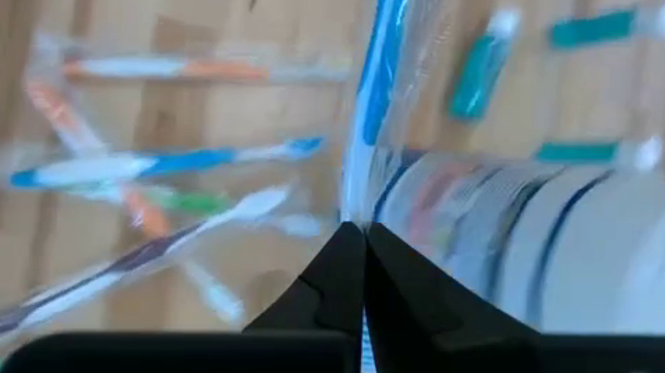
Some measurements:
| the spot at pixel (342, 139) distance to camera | 33 cm |
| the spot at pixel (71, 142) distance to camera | 25 cm |
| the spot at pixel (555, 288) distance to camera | 17 cm |
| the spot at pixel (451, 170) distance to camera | 25 cm |
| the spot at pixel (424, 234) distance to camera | 24 cm |
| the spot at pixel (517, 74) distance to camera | 40 cm |
